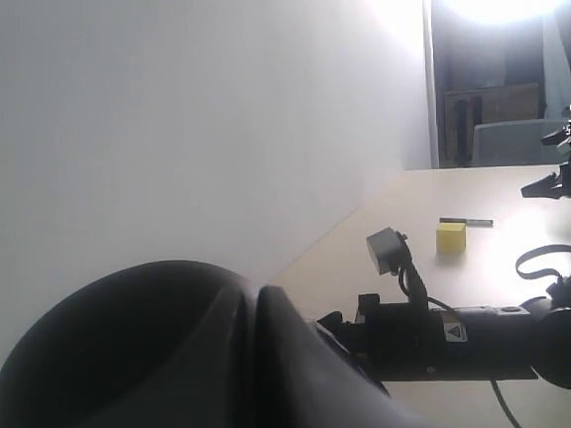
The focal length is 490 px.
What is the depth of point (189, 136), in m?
0.912
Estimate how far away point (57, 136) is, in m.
0.694
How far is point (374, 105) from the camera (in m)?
1.644
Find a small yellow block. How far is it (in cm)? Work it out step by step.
Position in the image: (450, 233)
Edge pixels: (451, 223), (451, 253)
Apparent span = 253 − 223 = 30 px
Physical span ≈ 7.2 cm
Distance from the camera = focal length × physical span ÷ apparent span = 490 × 7.2 ÷ 30 = 117.6 cm
